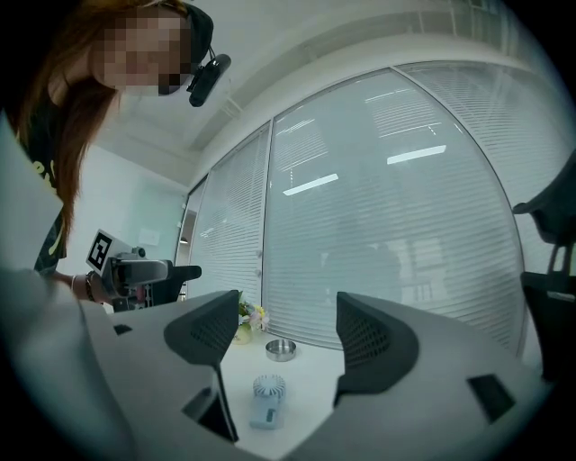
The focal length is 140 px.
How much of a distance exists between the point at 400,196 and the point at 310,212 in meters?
0.365

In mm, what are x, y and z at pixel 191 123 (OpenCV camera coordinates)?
(-1715, -1829, 1719)

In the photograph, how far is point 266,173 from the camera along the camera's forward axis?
832mm

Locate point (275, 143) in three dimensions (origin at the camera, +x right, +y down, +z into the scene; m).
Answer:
(-0.096, -0.614, 0.893)

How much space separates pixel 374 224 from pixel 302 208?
1.028 ft

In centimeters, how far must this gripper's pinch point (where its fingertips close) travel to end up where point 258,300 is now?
59.0

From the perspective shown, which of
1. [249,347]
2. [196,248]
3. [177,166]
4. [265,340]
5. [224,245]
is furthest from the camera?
[177,166]

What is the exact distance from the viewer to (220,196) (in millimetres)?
1160

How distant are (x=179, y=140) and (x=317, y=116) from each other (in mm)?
2809

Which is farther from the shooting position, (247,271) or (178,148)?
(178,148)

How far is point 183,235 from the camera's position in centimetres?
184.4

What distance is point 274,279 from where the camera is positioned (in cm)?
60.8

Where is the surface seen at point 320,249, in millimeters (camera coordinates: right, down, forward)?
(126, 87, 526)

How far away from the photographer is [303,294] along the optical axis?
1.692ft

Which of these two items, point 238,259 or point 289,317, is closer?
point 289,317

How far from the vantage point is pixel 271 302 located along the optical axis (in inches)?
23.09

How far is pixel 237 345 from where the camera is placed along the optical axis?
39.0 centimetres

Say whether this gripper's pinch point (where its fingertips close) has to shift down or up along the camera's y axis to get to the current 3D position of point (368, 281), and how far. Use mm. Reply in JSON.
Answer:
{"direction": "down", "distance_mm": 126}

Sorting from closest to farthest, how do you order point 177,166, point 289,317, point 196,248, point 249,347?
point 249,347 → point 289,317 → point 196,248 → point 177,166

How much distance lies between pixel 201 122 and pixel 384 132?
2.661 m

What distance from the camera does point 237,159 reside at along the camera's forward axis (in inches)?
47.40

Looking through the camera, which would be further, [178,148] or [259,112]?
[178,148]

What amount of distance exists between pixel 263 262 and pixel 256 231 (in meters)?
0.180

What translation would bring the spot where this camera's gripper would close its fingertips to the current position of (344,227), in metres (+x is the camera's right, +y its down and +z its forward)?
(0.216, -0.055, 0.388)

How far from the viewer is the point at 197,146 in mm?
2240

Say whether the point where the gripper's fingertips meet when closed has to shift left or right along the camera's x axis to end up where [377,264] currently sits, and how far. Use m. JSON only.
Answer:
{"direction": "right", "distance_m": 0.301}

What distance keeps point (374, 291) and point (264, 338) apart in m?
0.462
